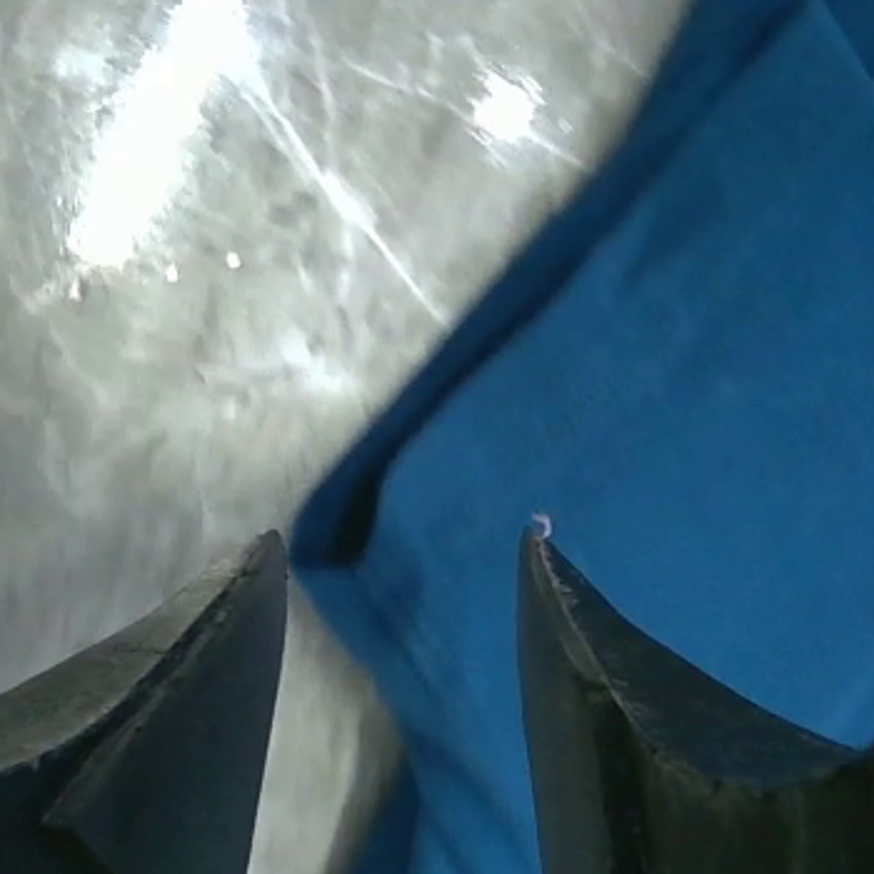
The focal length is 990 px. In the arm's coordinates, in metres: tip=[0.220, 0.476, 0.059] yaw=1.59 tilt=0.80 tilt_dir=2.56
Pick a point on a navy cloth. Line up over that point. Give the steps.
Navy cloth: pixel (792, 375)
Spot straight below the gripper: (293, 491)
Gap right in the image ≈ 0.092 m
Gap up in the image ≈ 0.019 m
Image right, in the arm's axes = (cos(yaw), sin(yaw)) = (cos(1.59), sin(1.59)) = (-0.019, 1.000)
Image up, in the arm's axes = (-sin(yaw), cos(yaw)) = (-1.000, -0.019)
Move = gap right × image right + gap up × image up = 0.092 × (-0.019, 1.000) + 0.019 × (-1.000, -0.019) = (-0.021, 0.092) m
New position = tip + move = (0.220, 0.476) + (-0.021, 0.092) = (0.199, 0.568) m
Length of the move = √((-0.021)² + 0.092²) = 0.094 m
Already lined up (within 0.02 m)? 0.094 ≥ 0.02, so no
